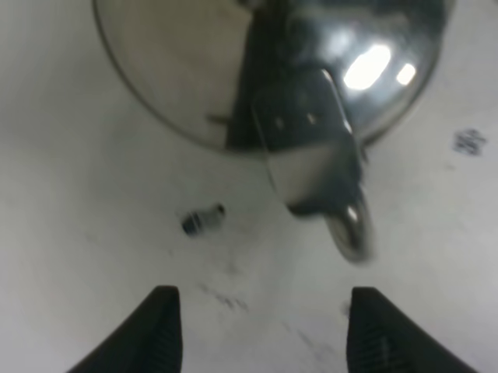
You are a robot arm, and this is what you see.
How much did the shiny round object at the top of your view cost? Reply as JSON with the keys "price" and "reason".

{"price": null, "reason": "The photo doesn't show what it cost."}

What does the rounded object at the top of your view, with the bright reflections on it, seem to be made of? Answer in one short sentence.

It seems to be made of shiny metal.

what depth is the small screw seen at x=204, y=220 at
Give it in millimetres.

around 199 mm

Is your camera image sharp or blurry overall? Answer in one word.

Blurry

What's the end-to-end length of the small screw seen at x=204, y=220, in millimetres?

around 20 mm

